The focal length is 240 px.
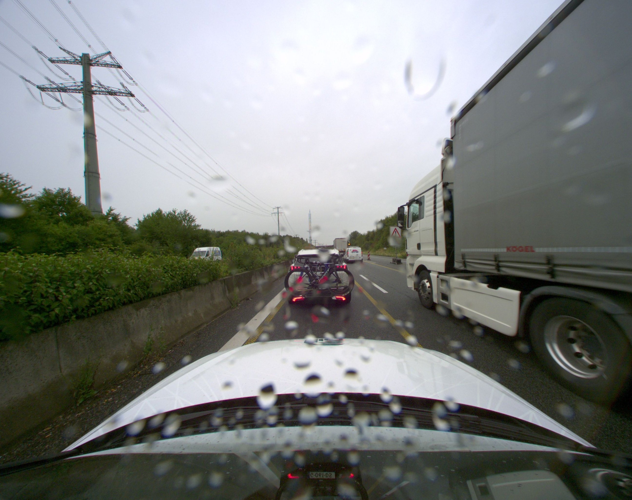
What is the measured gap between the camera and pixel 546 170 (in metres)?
2.67

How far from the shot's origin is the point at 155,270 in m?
3.88

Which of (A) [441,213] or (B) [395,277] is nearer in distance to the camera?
(A) [441,213]

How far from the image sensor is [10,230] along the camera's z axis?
19.5 metres

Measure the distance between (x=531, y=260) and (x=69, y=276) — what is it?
212 inches

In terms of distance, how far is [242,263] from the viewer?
29.6 ft

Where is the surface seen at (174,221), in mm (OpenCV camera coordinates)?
(-23841, -4327, 38702)

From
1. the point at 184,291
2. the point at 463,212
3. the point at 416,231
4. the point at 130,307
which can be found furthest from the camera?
the point at 416,231

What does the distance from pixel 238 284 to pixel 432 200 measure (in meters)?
5.87

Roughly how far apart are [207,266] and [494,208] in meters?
5.78

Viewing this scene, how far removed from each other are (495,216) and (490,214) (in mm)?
159

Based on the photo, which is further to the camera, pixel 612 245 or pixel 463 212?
pixel 463 212

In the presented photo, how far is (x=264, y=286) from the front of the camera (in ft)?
31.9

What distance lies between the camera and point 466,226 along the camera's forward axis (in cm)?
415

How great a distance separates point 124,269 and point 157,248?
38.3 metres

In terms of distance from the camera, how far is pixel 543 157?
2.69m

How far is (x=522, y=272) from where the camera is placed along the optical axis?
3.02m

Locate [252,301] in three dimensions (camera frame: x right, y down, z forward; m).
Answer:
(-2.05, 1.59, 7.19)

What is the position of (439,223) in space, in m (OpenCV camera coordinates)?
(2.62, -0.54, 5.23)

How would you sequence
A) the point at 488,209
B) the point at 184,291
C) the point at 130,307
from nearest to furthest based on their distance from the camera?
1. the point at 130,307
2. the point at 488,209
3. the point at 184,291

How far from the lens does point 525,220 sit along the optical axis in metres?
2.95

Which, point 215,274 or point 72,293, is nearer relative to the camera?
point 72,293

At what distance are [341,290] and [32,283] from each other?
4.95 metres
